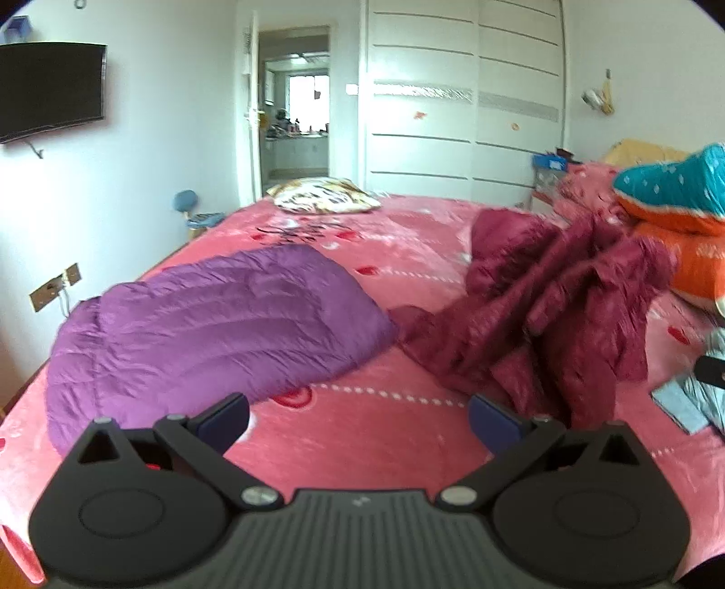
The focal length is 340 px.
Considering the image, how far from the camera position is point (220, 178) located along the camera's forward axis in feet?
7.431

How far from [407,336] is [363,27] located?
2352 millimetres

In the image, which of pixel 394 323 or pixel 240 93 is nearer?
pixel 394 323

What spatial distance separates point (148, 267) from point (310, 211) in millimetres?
1183

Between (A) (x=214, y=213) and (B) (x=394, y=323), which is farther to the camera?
(A) (x=214, y=213)

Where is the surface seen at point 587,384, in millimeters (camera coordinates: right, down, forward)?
(195, 57, 240)

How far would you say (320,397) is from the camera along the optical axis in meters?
0.394

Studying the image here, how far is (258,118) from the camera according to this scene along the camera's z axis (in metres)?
2.061

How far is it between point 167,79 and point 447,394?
2210mm

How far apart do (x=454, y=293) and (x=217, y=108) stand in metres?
2.397

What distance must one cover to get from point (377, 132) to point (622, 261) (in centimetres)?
218.4

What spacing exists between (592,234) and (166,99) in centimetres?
218.6

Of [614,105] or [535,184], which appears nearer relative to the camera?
[614,105]

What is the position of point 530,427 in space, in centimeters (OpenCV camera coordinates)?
(5.1, 3.3, 9.0)

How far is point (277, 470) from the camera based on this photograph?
0.300 metres

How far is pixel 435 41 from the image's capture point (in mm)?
1678

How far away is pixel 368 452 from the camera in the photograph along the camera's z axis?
0.332 metres

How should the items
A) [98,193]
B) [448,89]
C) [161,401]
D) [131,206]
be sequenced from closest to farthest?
[161,401] < [98,193] < [131,206] < [448,89]

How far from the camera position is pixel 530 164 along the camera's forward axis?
2.053 m

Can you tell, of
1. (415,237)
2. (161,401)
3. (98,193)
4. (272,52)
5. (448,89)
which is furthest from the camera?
(272,52)

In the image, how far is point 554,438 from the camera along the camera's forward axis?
7.7 centimetres

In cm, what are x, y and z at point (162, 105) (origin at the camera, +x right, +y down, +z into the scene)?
(-117.6, -124.9, 143.4)

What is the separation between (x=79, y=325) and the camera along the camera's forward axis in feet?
1.181
